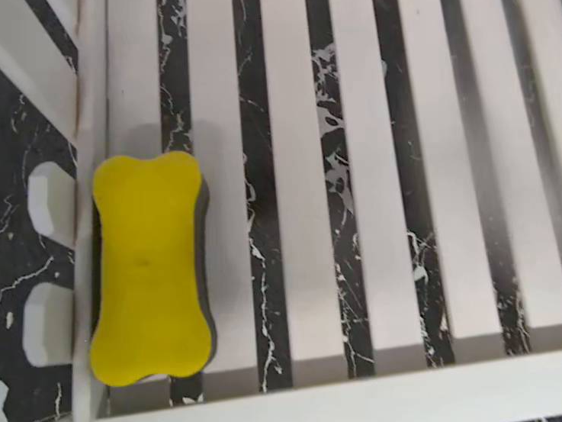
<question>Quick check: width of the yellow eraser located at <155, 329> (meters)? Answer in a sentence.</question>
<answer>The width of the yellow eraser located at <155, 329> is 0.03 metres.</answer>
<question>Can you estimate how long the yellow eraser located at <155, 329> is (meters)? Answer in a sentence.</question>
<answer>Measured end to end, the yellow eraser located at <155, 329> is approximately 0.07 metres.</answer>
